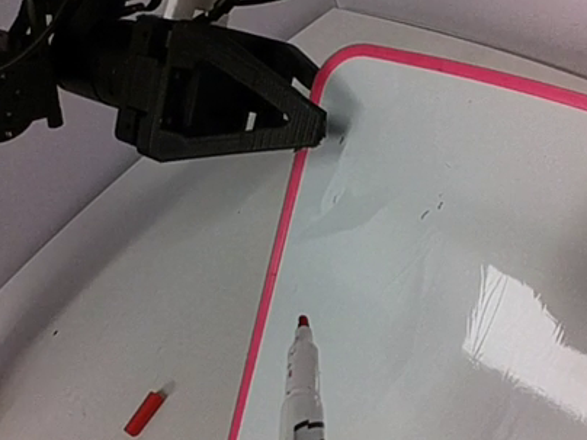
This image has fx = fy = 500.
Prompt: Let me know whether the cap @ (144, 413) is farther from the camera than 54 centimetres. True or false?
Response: False.

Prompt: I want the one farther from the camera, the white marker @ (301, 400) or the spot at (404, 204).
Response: the spot at (404, 204)

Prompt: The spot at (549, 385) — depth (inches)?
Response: Its depth is about 7 inches.

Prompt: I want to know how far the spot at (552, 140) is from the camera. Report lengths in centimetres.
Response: I'd estimate 16 centimetres.

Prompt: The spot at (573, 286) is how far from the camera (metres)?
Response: I'd say 0.16 metres.

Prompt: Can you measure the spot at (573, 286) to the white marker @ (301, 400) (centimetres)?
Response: That's roughly 11 centimetres.

